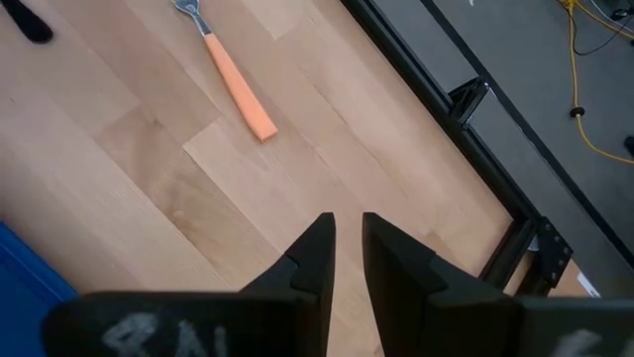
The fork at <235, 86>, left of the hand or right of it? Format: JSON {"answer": "left"}
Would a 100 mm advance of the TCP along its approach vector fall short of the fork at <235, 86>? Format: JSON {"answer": true}
